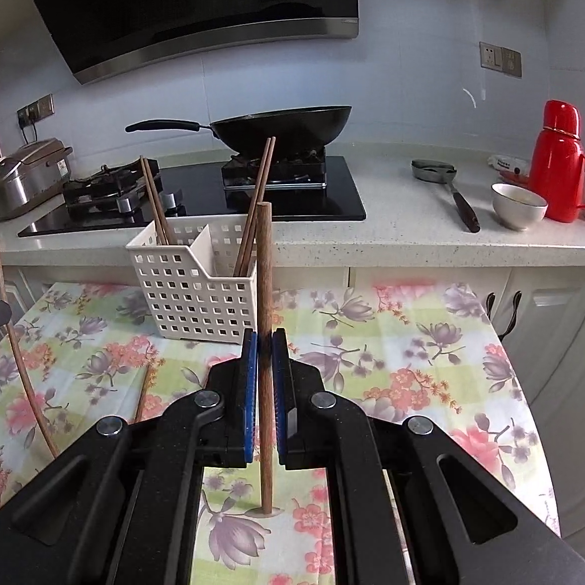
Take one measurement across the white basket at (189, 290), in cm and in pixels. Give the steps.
Real size: about 16.0 cm
Opposite edges: (189, 217), (195, 339)
Size in the image = sqrt((195 - 189)^2 + (339 - 217)^2) = 122 px
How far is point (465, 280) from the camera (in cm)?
42.6
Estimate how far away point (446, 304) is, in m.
0.409
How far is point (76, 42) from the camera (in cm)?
64.9
